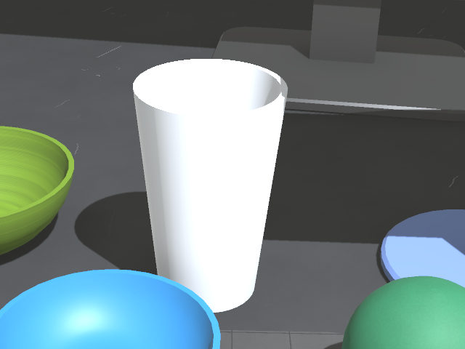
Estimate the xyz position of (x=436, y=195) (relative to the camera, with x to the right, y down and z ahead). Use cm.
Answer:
(12.9, 1.3, 53.5)

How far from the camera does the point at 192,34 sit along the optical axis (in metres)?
0.799

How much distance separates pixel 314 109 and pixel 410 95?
0.254 feet

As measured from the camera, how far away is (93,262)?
1.502 feet

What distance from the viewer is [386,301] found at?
0.331 meters

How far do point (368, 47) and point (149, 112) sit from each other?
1.239 ft

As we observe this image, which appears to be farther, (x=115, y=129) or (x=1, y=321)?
(x=115, y=129)

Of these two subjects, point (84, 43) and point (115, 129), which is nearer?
point (115, 129)

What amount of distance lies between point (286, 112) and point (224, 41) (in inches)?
5.47

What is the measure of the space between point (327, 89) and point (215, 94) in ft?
0.818

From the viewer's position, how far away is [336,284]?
44.6cm

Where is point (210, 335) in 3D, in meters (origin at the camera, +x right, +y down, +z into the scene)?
(-0.010, 0.070, 0.366)

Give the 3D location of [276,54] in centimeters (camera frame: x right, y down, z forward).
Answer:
(3.8, -10.3, 72.7)

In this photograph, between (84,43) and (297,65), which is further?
(84,43)

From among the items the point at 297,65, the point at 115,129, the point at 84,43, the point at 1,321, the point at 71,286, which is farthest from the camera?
the point at 84,43

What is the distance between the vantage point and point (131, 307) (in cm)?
40.0

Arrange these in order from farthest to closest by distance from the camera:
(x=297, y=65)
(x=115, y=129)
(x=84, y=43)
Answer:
(x=84, y=43) > (x=297, y=65) > (x=115, y=129)

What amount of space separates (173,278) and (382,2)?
0.582m

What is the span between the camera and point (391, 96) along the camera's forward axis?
2.139ft

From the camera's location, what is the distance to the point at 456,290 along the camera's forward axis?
331 millimetres

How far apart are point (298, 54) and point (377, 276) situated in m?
0.320

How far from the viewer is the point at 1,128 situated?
50.6 cm

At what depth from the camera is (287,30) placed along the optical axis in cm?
78.7
